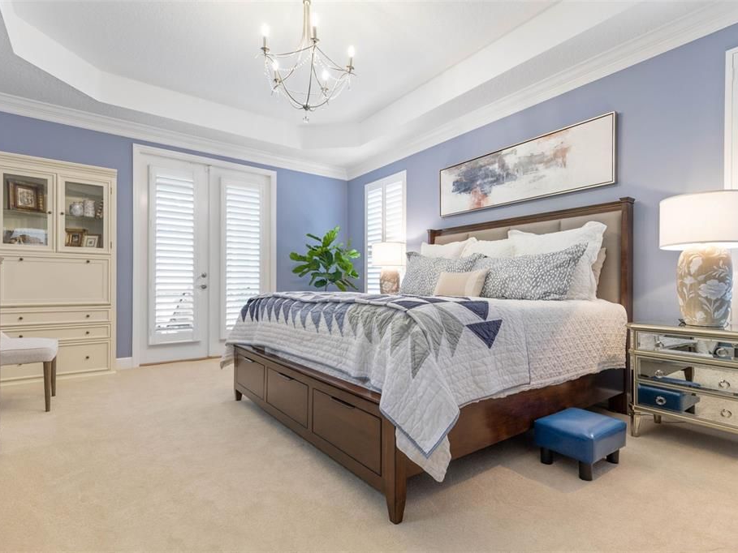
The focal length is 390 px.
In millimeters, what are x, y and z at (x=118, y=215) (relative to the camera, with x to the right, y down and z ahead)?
(-2642, -649, 4232)

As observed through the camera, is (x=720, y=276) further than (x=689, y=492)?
Yes

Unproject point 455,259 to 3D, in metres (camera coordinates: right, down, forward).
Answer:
(0.70, -0.14, 3.17)

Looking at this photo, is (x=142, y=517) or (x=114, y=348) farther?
(x=114, y=348)

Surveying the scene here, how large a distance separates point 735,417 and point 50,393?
14.1 feet

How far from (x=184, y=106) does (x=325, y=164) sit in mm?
1963

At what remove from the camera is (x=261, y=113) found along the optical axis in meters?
4.65

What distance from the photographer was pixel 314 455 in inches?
80.0

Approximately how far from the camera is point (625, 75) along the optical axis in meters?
2.80

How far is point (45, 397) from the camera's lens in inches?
108

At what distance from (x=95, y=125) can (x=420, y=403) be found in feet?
14.8

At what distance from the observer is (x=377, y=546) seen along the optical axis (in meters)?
1.32

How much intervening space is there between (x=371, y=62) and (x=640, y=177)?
238 cm

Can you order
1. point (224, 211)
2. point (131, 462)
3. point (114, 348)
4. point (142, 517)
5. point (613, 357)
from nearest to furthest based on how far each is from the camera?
point (142, 517) < point (131, 462) < point (613, 357) < point (114, 348) < point (224, 211)

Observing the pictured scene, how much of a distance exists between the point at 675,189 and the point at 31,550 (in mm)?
3674

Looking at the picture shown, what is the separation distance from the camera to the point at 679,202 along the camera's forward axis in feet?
6.97

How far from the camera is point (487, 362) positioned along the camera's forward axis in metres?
1.68

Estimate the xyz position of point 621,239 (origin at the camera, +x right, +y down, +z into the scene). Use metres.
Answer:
(1.79, -0.26, 2.72)

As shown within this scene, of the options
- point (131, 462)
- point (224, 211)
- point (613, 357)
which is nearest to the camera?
point (131, 462)

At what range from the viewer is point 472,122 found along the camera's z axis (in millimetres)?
3934

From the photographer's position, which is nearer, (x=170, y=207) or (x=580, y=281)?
(x=580, y=281)

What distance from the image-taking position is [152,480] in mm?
1796

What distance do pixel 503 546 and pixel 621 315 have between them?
1.87 meters
